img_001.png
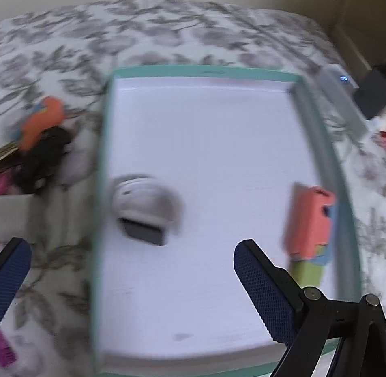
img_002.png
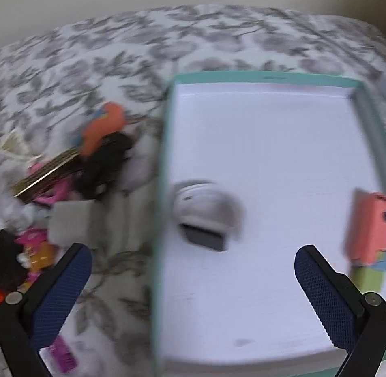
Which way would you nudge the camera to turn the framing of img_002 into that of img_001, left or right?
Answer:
right
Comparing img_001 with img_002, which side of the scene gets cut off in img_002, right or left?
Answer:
right
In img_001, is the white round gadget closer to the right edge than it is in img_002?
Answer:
no
